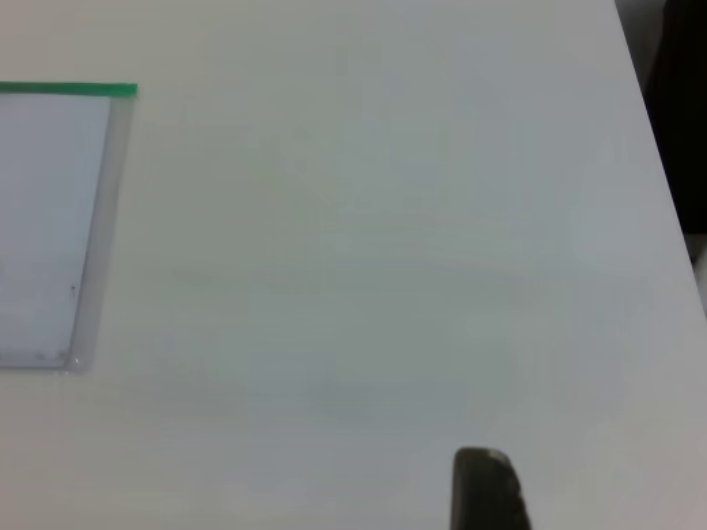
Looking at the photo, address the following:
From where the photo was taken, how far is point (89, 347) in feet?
1.66

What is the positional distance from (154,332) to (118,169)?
5.35 inches

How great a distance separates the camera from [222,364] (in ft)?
1.66

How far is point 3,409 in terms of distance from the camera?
1.576ft

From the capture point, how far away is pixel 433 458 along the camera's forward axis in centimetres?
48.5

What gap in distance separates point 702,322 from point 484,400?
16.0 cm

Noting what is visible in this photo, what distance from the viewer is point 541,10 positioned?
0.71m

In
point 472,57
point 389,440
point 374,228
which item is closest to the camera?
point 389,440

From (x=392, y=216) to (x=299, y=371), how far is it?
137mm

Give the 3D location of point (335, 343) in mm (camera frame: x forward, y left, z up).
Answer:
(522, 12, -50)

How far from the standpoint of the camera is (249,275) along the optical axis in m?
0.55

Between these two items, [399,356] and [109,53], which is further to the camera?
[109,53]

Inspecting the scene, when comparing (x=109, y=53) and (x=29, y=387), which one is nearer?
(x=29, y=387)

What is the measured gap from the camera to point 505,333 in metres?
0.54

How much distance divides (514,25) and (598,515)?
0.41m

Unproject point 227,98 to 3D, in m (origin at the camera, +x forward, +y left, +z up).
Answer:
(0.630, 0.096, 0.127)

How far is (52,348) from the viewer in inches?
19.83

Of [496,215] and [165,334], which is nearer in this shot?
[165,334]

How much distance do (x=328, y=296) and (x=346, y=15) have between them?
0.894ft

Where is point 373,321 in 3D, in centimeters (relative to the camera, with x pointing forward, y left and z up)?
(53.3, -1.3, -3.7)

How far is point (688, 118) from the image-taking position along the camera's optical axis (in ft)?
2.73

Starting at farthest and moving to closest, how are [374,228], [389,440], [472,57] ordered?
[472,57], [374,228], [389,440]

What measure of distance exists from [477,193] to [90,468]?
0.32m
